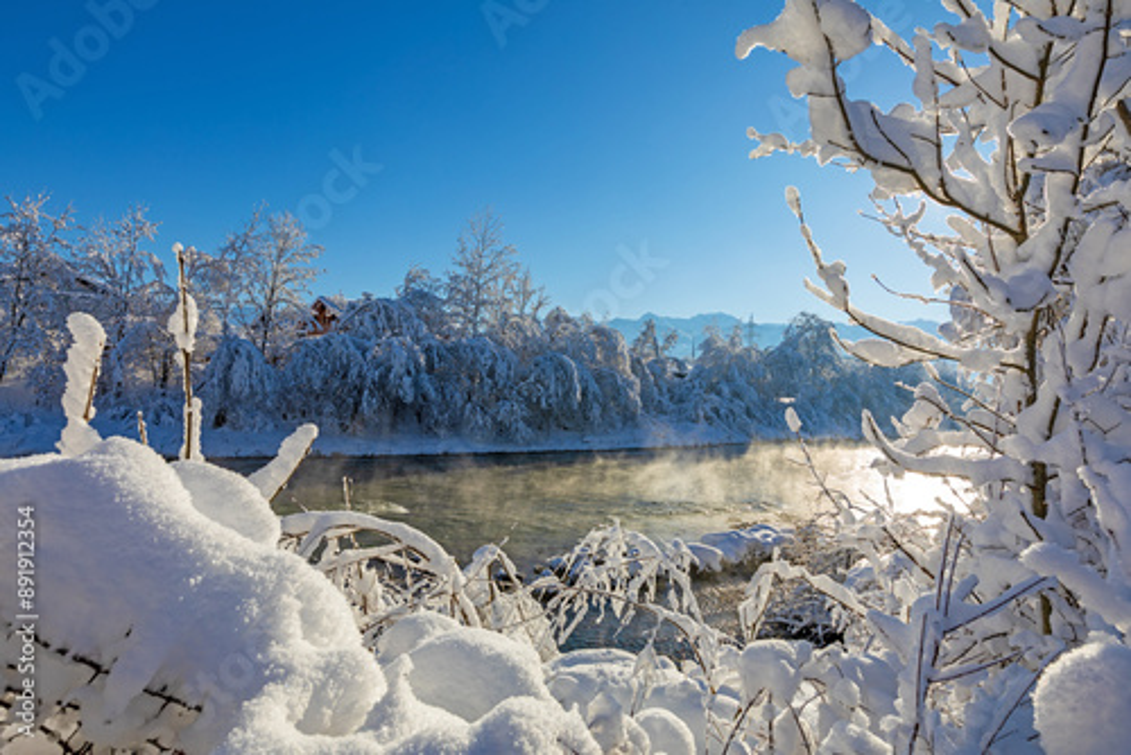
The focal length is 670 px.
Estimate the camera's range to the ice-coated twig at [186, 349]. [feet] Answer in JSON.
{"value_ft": 5.1}
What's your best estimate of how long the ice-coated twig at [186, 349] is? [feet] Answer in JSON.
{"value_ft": 1.6}
